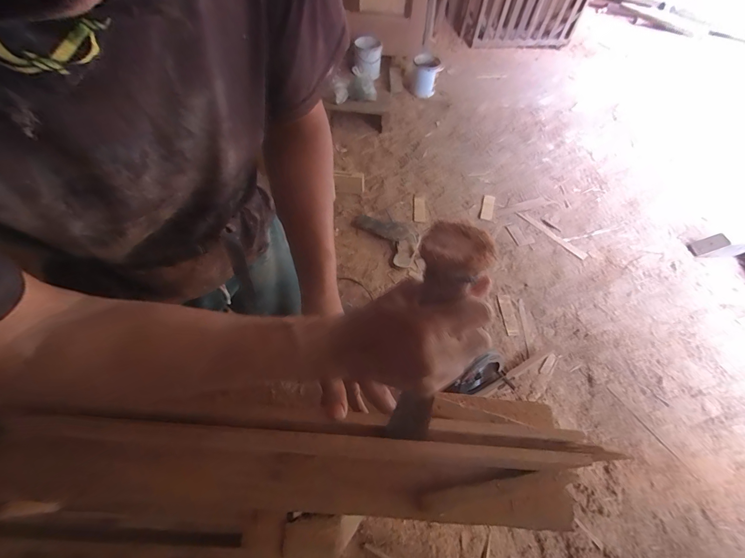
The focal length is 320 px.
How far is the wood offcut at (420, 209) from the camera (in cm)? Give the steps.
Edges: (420, 196), (419, 223)
Physical size ≈ 13.8 cm
Apparent size = √((420 − 419)² + (223 − 196)²) = 27 px
Depth = focal length × physical size / apparent size = 320 × 13.8 / 27 = 163.6 cm
